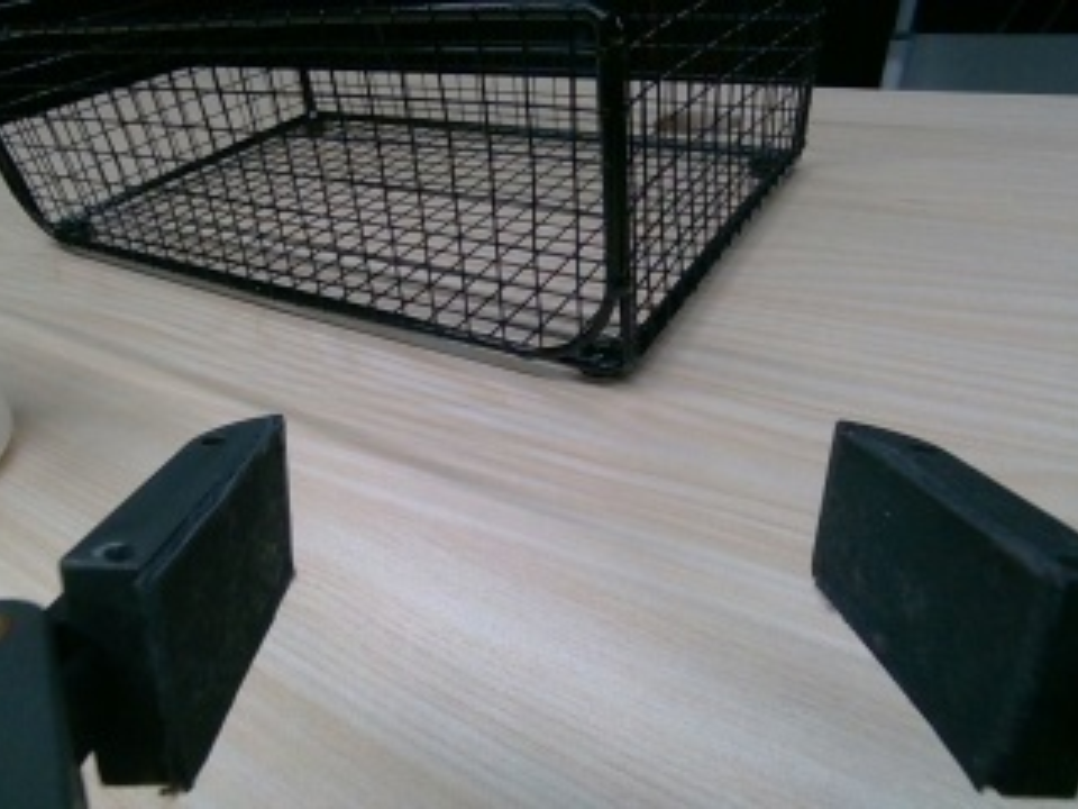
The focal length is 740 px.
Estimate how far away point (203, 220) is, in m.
0.374
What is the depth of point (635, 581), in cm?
16.6
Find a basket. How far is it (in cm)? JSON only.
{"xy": [473, 173], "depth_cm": 38.9}
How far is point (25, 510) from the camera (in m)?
0.208
